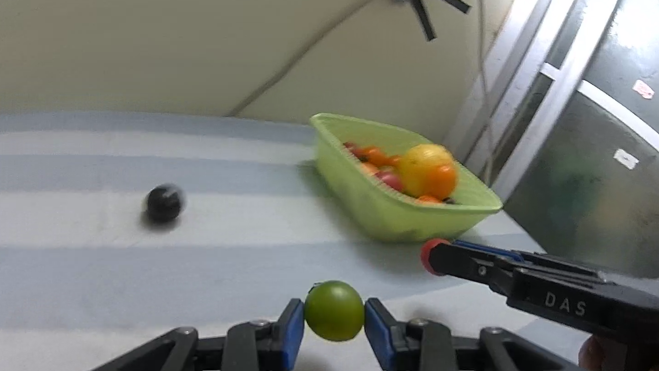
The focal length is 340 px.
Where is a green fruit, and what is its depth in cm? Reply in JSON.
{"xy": [334, 306], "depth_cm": 14.2}
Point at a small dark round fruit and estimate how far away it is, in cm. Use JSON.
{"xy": [164, 203], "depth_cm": 20.8}
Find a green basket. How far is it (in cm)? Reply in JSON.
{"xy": [388, 215], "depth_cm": 27.1}
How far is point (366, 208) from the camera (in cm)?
28.7
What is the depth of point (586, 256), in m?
0.46
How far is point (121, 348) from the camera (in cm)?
13.9
